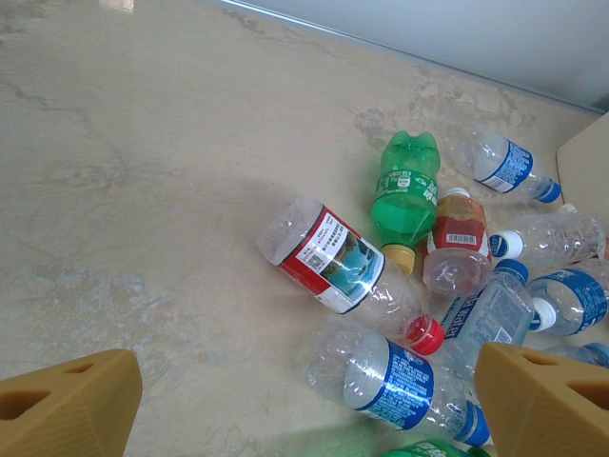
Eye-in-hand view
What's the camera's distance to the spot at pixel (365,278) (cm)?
27.8

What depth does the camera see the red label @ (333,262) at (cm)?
27.2

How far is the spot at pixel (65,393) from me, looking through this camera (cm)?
6.9

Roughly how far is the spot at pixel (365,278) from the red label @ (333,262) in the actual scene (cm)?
2.8

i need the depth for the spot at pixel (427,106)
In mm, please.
521

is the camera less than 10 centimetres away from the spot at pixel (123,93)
no

